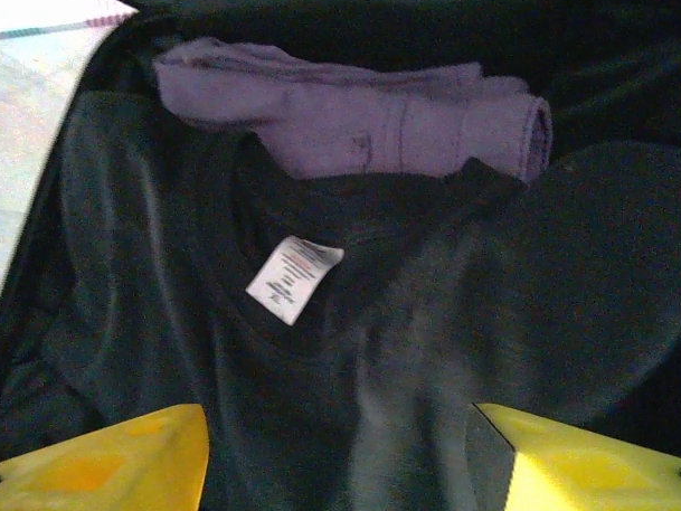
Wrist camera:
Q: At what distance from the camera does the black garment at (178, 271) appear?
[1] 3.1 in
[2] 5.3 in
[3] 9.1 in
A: [3] 9.1 in
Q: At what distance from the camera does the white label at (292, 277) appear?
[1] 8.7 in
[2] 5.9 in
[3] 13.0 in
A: [1] 8.7 in
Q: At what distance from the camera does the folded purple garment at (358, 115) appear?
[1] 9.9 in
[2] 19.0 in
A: [1] 9.9 in
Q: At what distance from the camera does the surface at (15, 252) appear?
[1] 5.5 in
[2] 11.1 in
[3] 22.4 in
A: [2] 11.1 in
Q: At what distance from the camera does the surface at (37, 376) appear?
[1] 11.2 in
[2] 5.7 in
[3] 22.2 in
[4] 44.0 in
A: [1] 11.2 in
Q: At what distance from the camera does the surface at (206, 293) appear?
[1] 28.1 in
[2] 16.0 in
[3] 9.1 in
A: [3] 9.1 in
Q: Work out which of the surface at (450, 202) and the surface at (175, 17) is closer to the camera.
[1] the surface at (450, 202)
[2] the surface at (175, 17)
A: [1] the surface at (450, 202)
